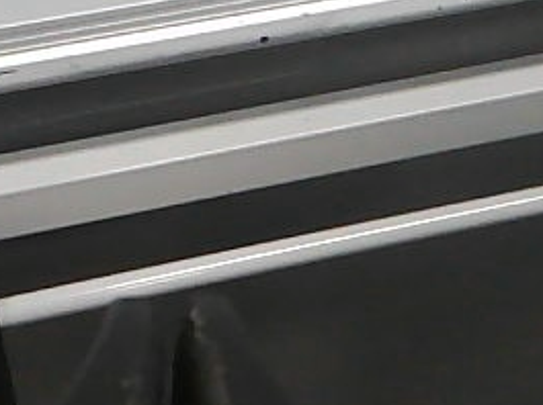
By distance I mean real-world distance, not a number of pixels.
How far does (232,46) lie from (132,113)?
4.0 centimetres

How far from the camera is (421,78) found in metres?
0.334

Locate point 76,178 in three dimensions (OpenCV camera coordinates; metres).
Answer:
(-0.059, -0.007, 0.305)

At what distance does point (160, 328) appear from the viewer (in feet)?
0.346

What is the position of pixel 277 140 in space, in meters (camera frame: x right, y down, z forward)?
(0.002, -0.019, 0.317)

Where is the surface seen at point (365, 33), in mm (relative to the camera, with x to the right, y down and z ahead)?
(29, -52, 309)

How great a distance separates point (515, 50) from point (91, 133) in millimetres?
142

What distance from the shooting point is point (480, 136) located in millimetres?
345

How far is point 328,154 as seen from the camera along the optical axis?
12.95 inches

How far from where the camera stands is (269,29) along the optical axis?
0.291m

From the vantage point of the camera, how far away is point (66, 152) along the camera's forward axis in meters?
0.309

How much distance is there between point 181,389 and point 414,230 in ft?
0.916

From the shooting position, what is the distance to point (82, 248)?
13.37 inches

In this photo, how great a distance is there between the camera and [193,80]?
304mm

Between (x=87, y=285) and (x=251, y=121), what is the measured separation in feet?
0.274

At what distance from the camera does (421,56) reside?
32.7 centimetres
